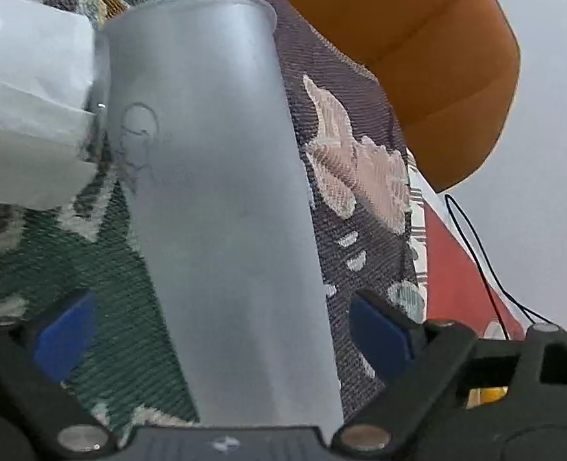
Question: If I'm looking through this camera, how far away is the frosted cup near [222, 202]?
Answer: 6.5 inches

